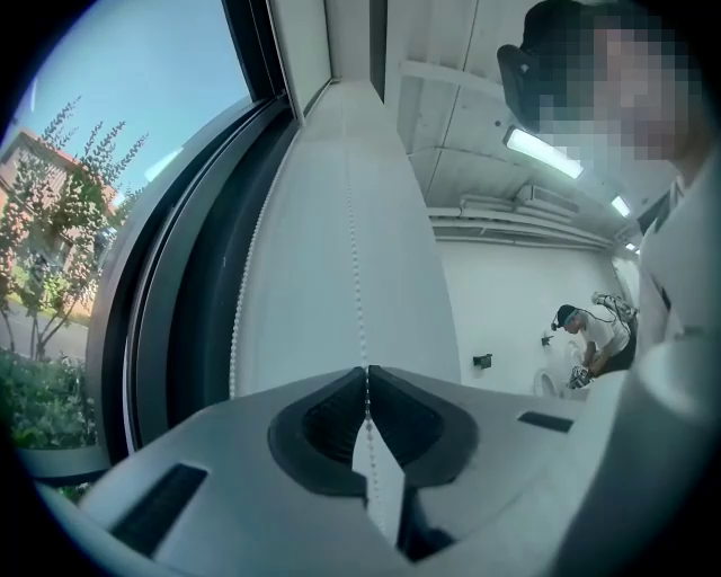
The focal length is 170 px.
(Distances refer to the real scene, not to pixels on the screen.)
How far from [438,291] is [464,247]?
225.1cm

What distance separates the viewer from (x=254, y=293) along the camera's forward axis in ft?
0.559

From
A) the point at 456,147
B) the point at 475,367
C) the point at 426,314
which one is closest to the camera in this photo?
the point at 426,314

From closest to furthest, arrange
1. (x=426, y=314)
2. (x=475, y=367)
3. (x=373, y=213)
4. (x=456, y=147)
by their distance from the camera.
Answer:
1. (x=426, y=314)
2. (x=373, y=213)
3. (x=456, y=147)
4. (x=475, y=367)

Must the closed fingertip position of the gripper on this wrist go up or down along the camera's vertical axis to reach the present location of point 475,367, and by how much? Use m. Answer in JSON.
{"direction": "down", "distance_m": 0.777}

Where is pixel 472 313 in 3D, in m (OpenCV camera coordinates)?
(1.204, 0.302, 1.657)

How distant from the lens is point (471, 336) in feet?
5.132

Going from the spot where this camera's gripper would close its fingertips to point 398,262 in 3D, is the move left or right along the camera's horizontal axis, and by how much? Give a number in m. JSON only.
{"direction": "right", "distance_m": 0.029}

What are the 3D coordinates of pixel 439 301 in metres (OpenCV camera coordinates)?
(0.076, 0.015, 0.158)

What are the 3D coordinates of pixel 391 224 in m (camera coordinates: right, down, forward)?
(0.033, -0.071, 0.187)

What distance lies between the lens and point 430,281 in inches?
6.44

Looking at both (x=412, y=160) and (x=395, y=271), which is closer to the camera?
(x=395, y=271)

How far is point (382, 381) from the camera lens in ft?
0.291

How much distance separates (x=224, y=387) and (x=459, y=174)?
2188 mm

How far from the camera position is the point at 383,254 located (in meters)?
0.177

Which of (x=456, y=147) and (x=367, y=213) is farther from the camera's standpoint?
(x=456, y=147)

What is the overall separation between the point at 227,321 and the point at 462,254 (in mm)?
2312

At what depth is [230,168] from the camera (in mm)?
174

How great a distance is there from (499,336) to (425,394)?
215.2 centimetres

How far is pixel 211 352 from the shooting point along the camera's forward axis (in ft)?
0.403

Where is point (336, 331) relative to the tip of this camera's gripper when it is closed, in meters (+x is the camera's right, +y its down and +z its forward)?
(-0.033, -0.009, 0.051)

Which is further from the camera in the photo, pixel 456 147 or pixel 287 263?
pixel 456 147

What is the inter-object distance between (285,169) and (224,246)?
0.180 meters

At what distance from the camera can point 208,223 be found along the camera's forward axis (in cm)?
15.5

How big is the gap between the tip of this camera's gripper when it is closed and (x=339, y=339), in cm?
5.7

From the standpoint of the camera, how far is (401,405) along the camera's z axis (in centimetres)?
7.4

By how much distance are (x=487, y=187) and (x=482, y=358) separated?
6.253 feet
